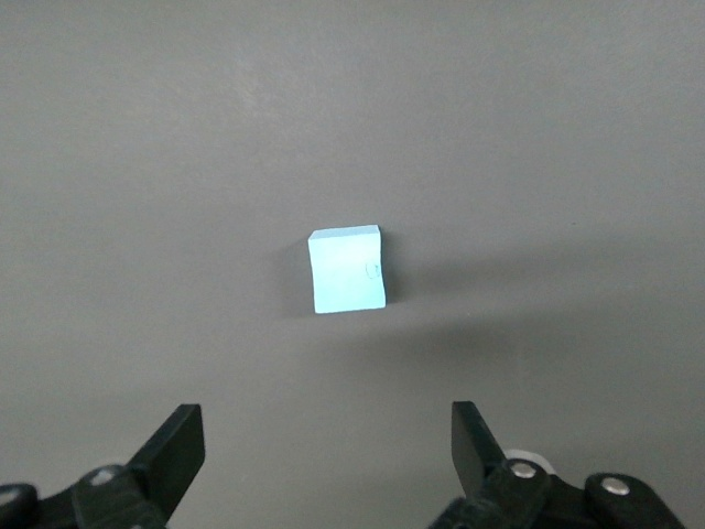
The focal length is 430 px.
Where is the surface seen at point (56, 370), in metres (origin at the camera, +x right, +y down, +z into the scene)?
(-0.305, 0.103, 0.431)

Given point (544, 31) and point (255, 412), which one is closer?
point (544, 31)

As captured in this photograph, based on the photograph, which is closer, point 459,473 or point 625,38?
point 459,473

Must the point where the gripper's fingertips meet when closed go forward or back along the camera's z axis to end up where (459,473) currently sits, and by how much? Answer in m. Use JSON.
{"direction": "back", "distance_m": 0.022}

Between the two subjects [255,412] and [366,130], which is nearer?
[366,130]

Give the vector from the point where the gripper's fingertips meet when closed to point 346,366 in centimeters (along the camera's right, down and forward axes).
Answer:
(0.1, 3.4, 25.8)

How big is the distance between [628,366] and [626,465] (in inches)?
4.32

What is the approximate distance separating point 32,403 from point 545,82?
58.7cm

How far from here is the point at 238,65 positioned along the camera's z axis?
36.9 cm

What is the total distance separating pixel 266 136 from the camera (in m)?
0.381

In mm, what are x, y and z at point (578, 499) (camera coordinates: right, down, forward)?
(54, 55, 102)

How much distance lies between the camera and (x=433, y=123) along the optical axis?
37.5 centimetres

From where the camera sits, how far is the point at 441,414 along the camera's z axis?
0.430 meters

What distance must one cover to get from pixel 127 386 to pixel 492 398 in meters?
0.370

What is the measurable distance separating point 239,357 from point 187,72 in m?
0.267

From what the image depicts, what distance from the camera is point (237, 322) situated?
0.416 metres

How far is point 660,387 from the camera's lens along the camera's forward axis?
0.419 m

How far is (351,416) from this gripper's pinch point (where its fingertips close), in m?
0.282

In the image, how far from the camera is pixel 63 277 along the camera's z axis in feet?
1.349

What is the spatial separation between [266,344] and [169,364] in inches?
4.00

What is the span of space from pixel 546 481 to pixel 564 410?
374mm

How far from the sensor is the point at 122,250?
0.405m

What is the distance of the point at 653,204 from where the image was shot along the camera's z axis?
1.260 feet

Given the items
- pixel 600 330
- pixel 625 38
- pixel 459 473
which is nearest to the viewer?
pixel 459 473

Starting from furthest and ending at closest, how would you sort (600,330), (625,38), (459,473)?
(600,330)
(625,38)
(459,473)

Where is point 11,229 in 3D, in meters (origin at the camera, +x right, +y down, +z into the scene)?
(-0.328, -0.038, 0.403)

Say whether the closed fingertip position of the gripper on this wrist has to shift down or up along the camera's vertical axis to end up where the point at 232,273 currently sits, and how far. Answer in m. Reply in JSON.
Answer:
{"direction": "up", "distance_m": 0.058}
